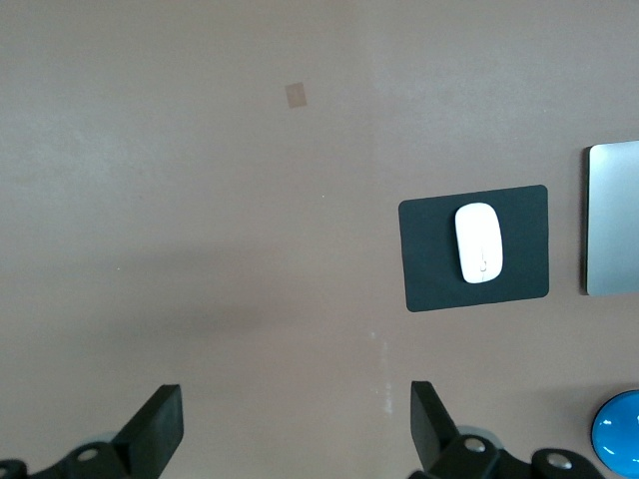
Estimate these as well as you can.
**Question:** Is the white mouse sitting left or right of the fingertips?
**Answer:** For the white mouse, it's right.

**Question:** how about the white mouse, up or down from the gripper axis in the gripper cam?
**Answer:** In the picture, up.

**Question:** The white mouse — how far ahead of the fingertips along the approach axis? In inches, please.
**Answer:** I'd say 14.2 in.

